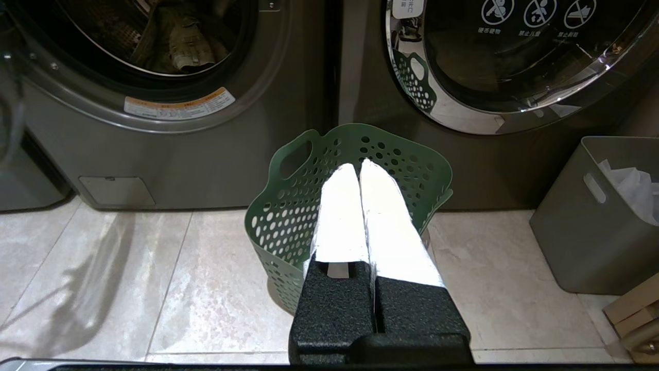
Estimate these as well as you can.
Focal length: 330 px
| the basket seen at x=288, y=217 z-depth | 70.6 centimetres |
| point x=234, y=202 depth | 93.1 centimetres |
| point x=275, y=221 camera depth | 67.3 centimetres |
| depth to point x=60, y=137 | 74.1 centimetres |
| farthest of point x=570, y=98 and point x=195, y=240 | point x=195, y=240 |
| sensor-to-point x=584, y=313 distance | 78.5 centimetres |
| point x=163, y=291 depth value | 79.0 centimetres |
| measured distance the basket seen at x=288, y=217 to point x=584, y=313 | 74.0 centimetres |
